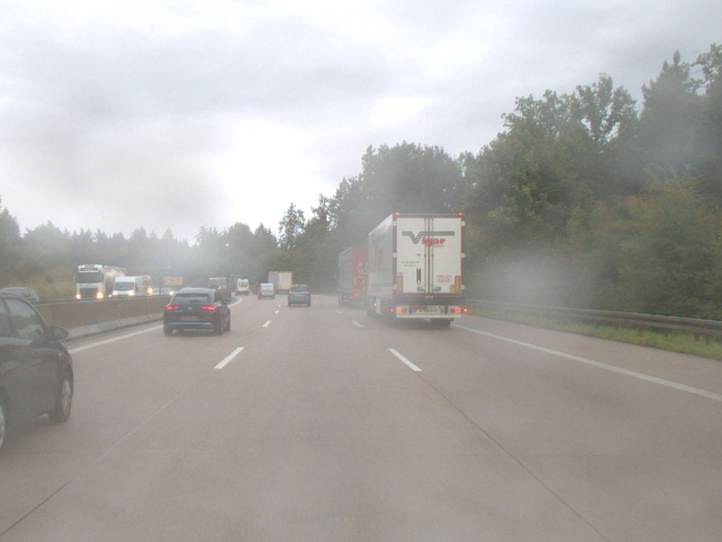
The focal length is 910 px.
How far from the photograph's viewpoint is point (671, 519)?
6099 millimetres

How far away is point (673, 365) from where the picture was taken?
60.1 ft

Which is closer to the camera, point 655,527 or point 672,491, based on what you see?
point 655,527

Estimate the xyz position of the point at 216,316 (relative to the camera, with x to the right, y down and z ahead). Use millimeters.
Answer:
(-4181, 1250, 26294)

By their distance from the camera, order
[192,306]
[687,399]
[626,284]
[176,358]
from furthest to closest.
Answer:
[626,284], [192,306], [176,358], [687,399]

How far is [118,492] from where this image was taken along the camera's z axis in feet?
22.3

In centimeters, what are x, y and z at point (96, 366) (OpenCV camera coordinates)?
(-502, 173, 1710)

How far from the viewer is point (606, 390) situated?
541 inches

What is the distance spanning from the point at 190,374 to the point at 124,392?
271cm

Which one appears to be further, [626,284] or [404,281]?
[626,284]

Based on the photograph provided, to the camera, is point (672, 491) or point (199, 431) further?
point (199, 431)

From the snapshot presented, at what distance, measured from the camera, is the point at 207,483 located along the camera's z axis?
7168mm

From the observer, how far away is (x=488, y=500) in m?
6.64

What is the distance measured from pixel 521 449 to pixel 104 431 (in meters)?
4.36

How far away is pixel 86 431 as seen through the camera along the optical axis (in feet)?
31.3

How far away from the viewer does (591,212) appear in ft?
144

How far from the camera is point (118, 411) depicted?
11.2 m

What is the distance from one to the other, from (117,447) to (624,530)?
487cm

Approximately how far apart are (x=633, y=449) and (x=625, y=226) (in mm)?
31150

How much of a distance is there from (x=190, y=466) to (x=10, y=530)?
2280 millimetres

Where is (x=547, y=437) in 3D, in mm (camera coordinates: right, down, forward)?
(1922, 1634, 9448)

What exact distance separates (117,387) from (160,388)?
0.65m

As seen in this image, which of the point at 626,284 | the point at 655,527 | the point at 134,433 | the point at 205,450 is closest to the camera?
the point at 655,527
